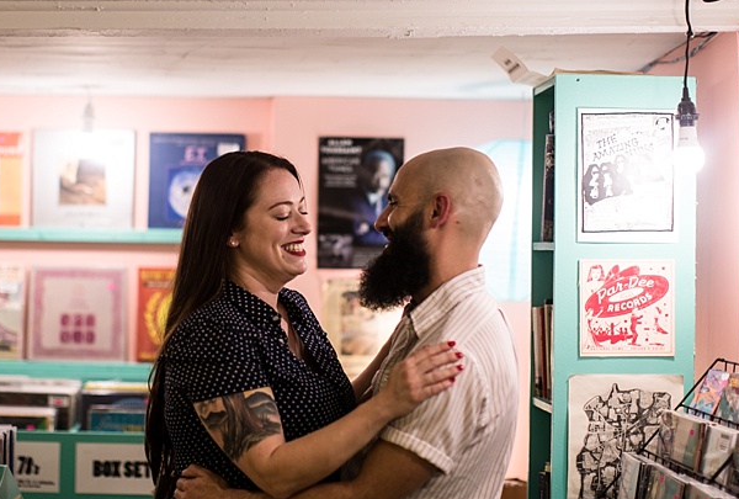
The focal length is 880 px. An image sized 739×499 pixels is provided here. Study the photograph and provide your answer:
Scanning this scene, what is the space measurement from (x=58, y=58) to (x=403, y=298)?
248 cm

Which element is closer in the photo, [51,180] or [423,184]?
[423,184]

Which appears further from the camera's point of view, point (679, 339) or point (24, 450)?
point (24, 450)

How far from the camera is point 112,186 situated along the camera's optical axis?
4869 millimetres

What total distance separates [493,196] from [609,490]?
1.31m

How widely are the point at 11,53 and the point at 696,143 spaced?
2852mm

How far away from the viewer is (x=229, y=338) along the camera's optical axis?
6.15 feet

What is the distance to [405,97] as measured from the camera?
479cm

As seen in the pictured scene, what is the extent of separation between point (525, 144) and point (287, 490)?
3263mm

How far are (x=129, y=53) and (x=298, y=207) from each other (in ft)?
6.39

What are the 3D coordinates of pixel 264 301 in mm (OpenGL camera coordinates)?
(-254, -125, -2103)

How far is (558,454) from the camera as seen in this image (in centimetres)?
280

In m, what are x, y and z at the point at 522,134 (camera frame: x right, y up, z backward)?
(0.83, 0.62, -4.79)

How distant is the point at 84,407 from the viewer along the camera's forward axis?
14.6 ft

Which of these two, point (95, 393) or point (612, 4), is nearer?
point (612, 4)

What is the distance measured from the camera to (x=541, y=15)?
104 inches

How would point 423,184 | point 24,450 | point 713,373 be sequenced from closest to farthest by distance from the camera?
point 423,184
point 713,373
point 24,450

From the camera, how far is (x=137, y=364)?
481 centimetres

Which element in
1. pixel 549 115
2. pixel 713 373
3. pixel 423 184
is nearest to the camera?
pixel 423 184

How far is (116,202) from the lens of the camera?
4875mm

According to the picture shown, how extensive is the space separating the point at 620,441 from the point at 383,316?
2.03 m

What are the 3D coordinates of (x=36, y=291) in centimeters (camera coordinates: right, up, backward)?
(-186, -23, -483)

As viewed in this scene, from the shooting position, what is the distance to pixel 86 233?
15.8 feet
